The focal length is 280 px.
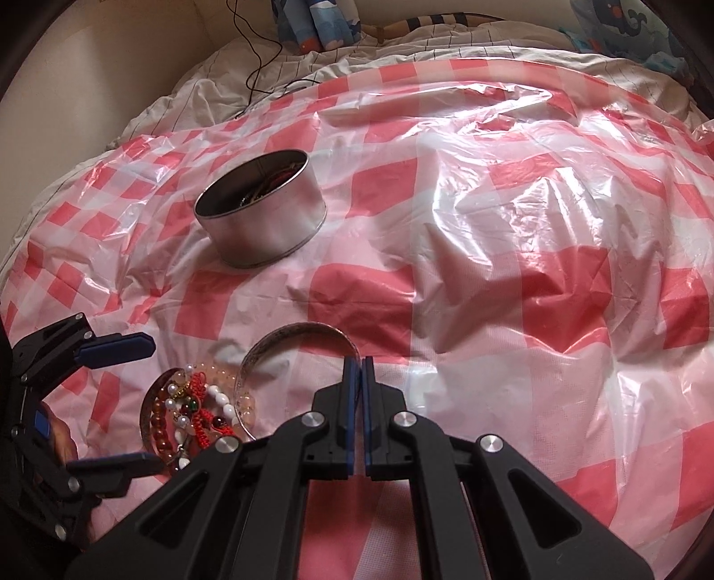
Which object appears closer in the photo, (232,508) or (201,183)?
(232,508)

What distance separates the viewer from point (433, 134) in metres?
0.22

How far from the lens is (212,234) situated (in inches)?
6.90

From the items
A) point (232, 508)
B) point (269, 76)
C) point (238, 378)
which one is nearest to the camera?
point (232, 508)

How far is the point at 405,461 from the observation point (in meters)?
0.07

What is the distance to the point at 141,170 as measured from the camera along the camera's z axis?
1.166 ft

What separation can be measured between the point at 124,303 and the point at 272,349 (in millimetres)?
244

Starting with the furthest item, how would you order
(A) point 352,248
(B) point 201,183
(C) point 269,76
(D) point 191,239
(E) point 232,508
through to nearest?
(C) point 269,76 → (B) point 201,183 → (D) point 191,239 → (A) point 352,248 → (E) point 232,508

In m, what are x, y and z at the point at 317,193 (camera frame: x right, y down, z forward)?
(-0.030, -0.078, 0.191)

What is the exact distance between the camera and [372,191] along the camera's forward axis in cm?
19.9

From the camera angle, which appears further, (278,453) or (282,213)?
(282,213)

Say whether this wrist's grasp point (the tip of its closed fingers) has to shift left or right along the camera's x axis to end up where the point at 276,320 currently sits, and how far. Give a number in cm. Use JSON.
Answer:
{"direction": "left", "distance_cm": 4.7}

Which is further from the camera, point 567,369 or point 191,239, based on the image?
point 191,239

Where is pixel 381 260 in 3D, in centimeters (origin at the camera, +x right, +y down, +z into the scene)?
(1.3, -2.2, 15.3)

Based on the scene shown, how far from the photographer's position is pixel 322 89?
0.37 m

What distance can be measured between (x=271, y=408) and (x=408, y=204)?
0.475ft

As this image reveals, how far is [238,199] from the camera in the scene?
220 mm

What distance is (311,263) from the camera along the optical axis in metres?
0.17

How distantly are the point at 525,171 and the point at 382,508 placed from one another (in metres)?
0.21

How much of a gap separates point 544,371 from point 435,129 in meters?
0.24

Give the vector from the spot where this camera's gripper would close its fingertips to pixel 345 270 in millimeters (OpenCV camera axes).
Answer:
(-8, -53, 23)

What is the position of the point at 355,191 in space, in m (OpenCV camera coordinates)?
(-0.002, -0.087, 0.209)

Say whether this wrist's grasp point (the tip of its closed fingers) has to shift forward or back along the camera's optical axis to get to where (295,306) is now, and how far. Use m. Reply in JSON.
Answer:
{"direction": "forward", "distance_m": 0.019}

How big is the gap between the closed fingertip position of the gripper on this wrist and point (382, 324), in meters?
0.03

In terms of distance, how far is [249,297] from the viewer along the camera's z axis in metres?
0.16

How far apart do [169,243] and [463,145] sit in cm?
30.3

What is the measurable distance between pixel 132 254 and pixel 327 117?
11.46 inches
